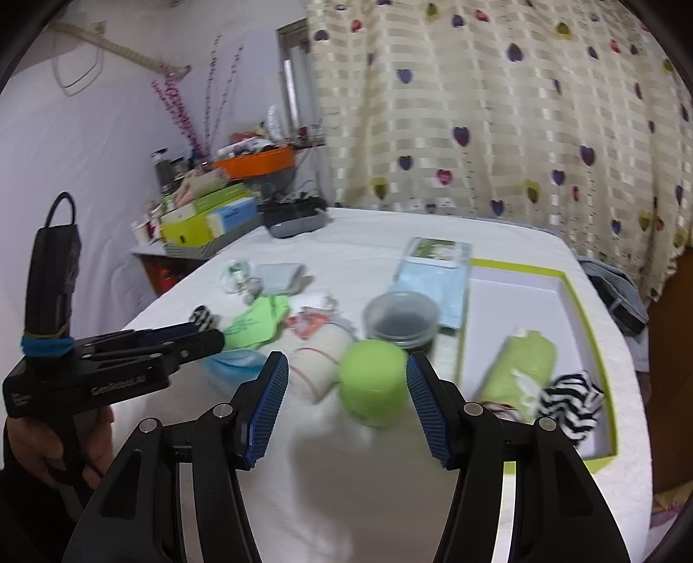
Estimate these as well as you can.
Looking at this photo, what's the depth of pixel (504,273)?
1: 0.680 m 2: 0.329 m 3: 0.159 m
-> 2
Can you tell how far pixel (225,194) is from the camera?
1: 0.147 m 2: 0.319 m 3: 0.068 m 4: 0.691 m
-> 4
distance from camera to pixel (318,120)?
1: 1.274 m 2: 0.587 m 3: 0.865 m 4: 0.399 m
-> 3
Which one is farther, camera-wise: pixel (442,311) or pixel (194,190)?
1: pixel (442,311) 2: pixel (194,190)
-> 2
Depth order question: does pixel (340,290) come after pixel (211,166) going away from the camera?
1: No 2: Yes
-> 1
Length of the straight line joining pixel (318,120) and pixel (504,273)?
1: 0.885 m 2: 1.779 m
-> 1
